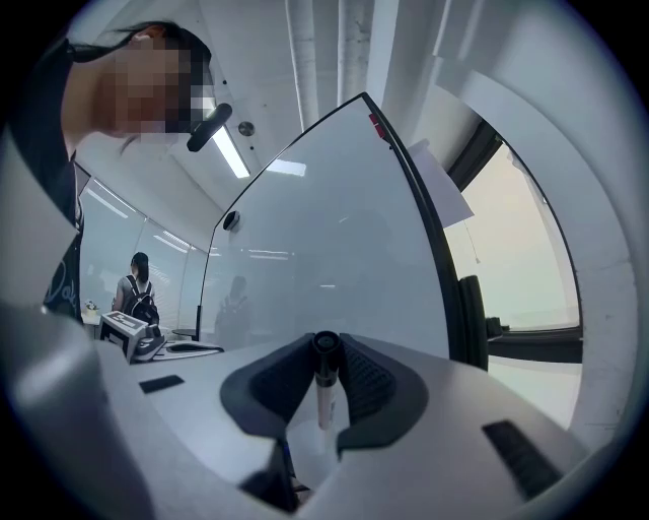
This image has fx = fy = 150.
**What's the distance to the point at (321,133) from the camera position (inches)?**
roughly 15.0 inches

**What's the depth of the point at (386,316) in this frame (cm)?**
roughly 17.8 centimeters

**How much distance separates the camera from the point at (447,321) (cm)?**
roughly 13.3 centimeters

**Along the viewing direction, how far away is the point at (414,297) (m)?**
roughly 0.164 meters

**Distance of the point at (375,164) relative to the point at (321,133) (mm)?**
roughly 270 millimeters

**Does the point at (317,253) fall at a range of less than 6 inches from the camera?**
no

